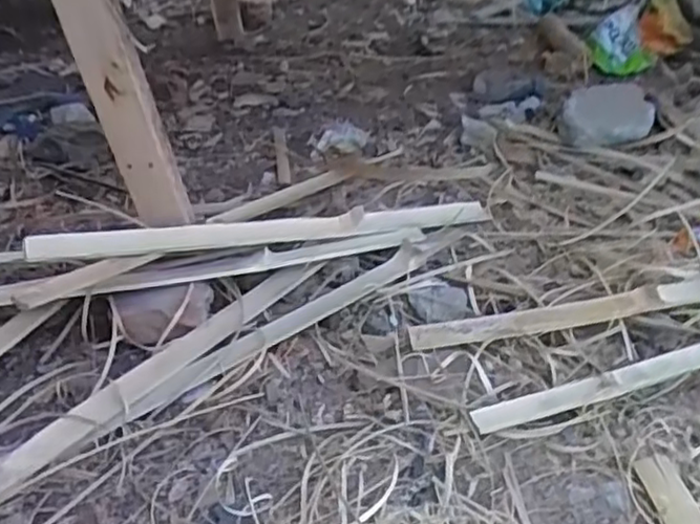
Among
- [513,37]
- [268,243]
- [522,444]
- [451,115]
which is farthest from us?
[513,37]

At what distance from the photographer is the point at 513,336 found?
0.671 m

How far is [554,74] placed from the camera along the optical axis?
1.282 metres

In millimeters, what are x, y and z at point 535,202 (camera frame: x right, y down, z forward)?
(234, -75, 915)

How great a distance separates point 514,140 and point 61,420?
2.290 feet

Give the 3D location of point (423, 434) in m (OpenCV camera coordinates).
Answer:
(0.061, 0.143, 0.599)

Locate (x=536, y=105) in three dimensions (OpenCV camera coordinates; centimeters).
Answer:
(29.5, -24.8, 114.4)

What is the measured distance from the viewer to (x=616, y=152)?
1007 mm

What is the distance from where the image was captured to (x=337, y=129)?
3.638 feet

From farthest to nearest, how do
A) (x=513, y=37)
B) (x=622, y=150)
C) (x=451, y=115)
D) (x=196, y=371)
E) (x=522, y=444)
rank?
1. (x=513, y=37)
2. (x=451, y=115)
3. (x=622, y=150)
4. (x=196, y=371)
5. (x=522, y=444)

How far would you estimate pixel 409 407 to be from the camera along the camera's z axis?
621 mm

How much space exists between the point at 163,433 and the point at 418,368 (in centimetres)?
23.0

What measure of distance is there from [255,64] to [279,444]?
89.7cm

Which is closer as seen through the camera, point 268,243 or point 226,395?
point 226,395

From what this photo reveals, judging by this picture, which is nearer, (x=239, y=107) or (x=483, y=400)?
(x=483, y=400)

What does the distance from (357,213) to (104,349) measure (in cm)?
29.5

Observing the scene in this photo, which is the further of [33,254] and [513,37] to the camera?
[513,37]

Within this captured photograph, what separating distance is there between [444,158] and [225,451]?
57.1cm

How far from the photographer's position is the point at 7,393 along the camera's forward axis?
67.6 centimetres

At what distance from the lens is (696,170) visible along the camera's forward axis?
0.962 m

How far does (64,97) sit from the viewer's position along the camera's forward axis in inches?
43.20

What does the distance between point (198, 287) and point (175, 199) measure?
0.370ft

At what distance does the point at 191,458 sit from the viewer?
60.0cm
